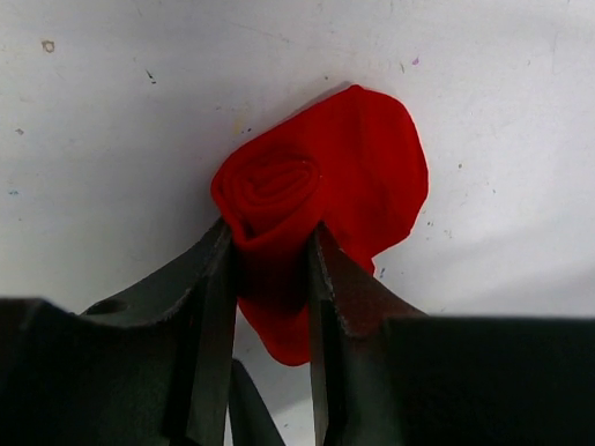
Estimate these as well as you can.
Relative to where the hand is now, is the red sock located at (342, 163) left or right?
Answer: Right.
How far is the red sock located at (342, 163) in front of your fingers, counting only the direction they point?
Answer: Approx. 2.4 centimetres.
